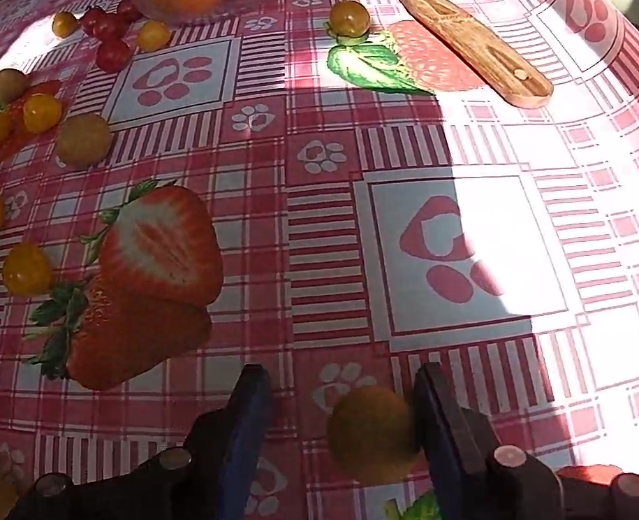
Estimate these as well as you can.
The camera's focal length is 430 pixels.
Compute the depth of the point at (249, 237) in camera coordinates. Approximately 156 millimeters
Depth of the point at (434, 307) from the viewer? Approximately 137 millimeters
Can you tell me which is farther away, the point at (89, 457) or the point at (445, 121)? The point at (445, 121)
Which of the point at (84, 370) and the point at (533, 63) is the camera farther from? The point at (533, 63)
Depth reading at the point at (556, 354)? Approximately 124 millimeters
